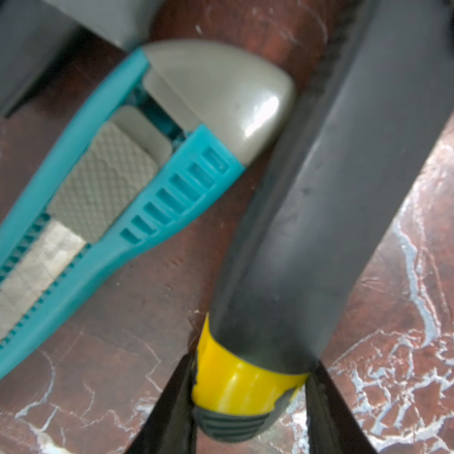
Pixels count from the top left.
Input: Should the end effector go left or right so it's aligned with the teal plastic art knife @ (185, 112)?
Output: Left
